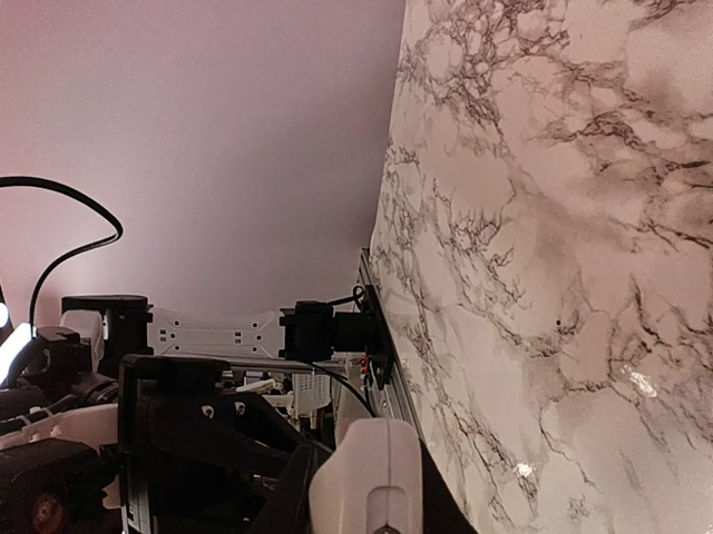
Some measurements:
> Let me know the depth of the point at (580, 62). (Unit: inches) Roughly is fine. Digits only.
6
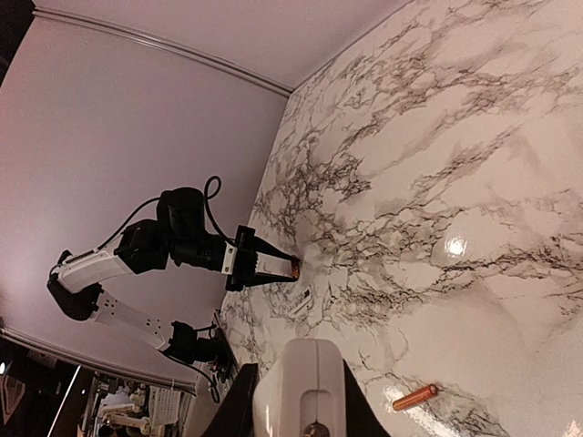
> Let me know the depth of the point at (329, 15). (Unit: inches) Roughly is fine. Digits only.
22
